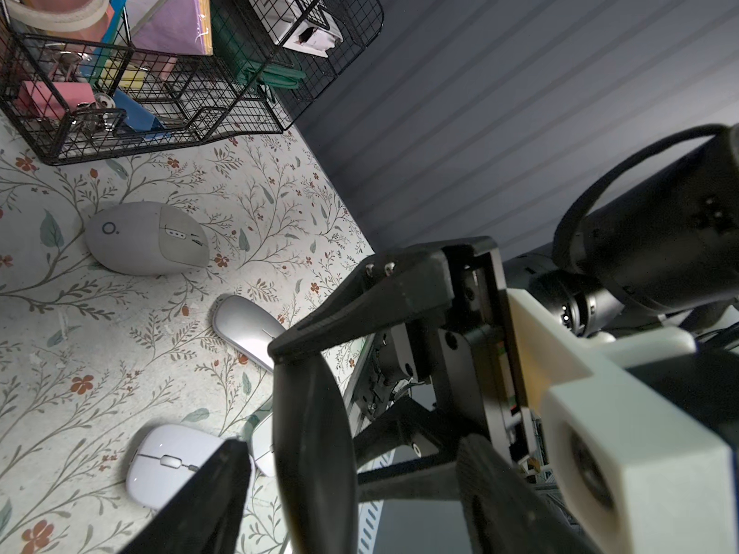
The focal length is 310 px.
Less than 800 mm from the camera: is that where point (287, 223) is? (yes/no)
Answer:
Yes.
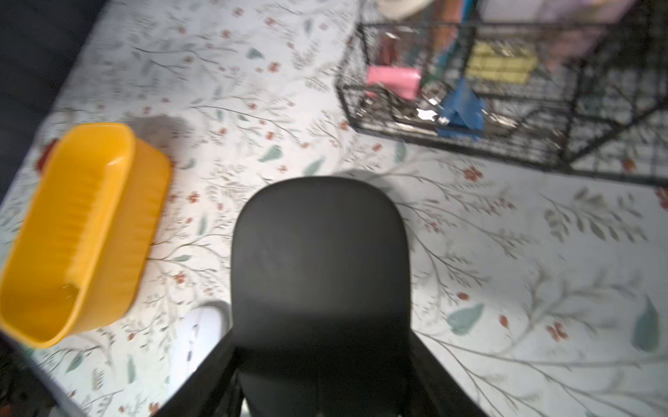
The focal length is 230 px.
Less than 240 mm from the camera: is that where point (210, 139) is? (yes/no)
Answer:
No.
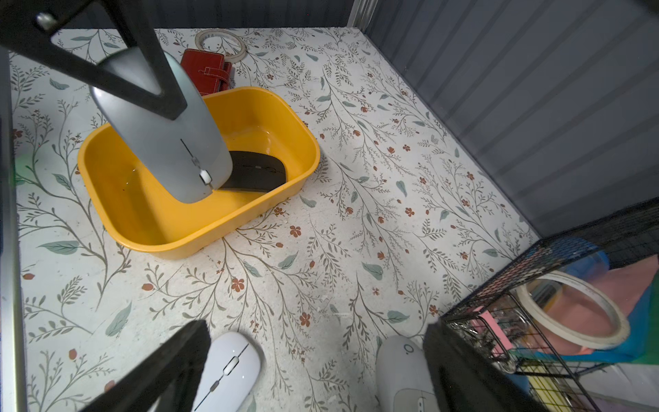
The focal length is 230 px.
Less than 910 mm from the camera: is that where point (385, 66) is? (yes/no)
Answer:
Yes.
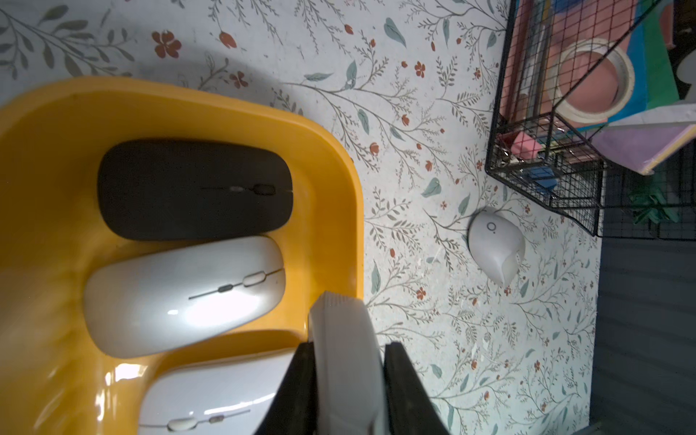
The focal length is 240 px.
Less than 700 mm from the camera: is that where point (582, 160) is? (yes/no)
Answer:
Yes.
